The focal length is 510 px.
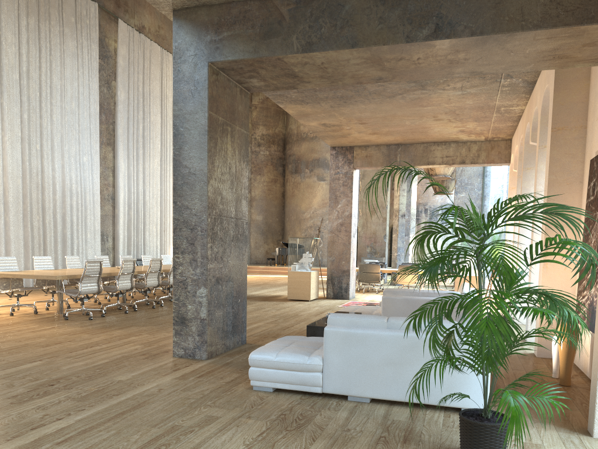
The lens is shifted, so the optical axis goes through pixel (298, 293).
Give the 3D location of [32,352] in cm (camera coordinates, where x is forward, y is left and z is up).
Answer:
(605, 314, -69)

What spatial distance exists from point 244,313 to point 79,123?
11690mm

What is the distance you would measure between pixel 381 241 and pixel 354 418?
641 inches

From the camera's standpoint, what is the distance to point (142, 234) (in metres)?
18.7

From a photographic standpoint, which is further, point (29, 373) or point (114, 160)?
point (114, 160)

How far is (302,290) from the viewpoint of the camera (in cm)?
1253

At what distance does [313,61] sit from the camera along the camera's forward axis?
545cm

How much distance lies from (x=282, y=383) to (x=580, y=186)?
4.34 m

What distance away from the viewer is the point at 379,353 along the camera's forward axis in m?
4.25

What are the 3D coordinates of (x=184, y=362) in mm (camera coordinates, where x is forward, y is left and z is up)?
(5703, 1269, -757)

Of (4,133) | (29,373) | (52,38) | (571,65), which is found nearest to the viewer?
(29,373)

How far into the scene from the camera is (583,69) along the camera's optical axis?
6.00 meters

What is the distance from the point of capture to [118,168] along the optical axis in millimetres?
17226

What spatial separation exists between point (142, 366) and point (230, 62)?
3.39m

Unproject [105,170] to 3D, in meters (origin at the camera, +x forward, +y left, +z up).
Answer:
(16.86, 6.34, 4.06)

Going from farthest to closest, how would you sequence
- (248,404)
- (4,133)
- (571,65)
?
(4,133)
(571,65)
(248,404)

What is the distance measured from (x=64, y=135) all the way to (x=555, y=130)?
13311mm

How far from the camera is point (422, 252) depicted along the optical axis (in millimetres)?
3303

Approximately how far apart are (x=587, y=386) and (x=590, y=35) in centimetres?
327

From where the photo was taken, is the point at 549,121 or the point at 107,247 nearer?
the point at 549,121

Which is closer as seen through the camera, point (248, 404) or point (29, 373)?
point (248, 404)

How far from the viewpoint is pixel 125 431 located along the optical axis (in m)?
3.55

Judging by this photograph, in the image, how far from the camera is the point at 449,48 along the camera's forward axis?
502 centimetres
